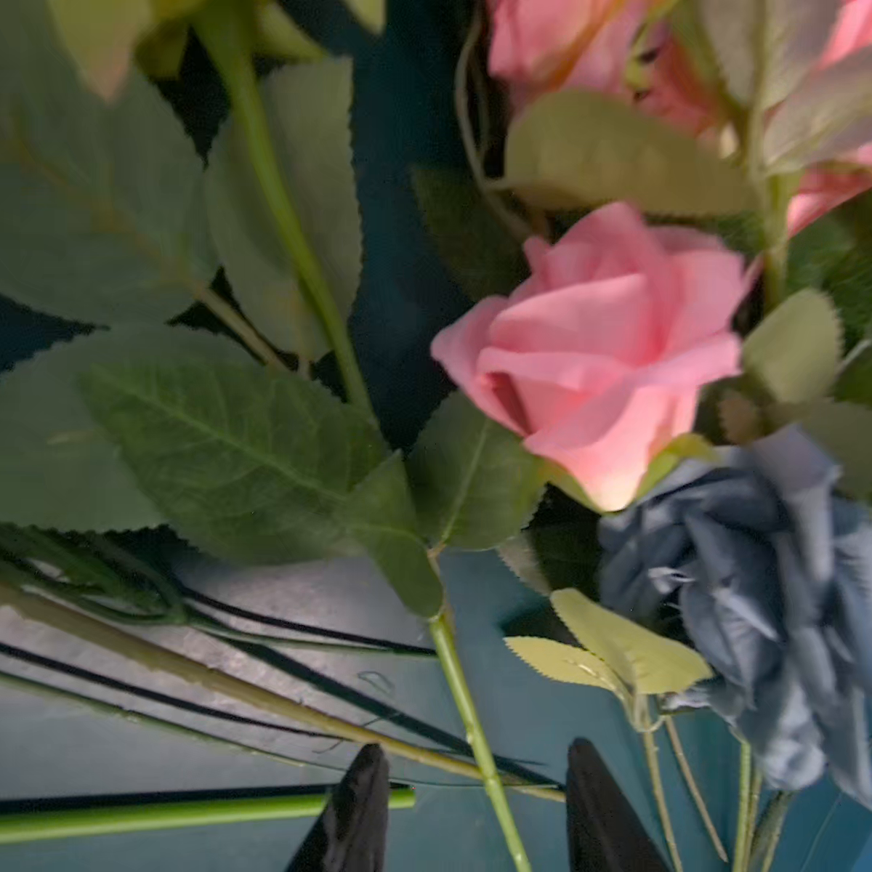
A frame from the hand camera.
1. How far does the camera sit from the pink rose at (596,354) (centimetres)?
about 8.5 cm
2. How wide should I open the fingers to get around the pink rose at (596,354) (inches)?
about 2.0 in
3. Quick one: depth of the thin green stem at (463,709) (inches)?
about 5.8 in
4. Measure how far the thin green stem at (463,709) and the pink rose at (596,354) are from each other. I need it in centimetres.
about 10.8 cm
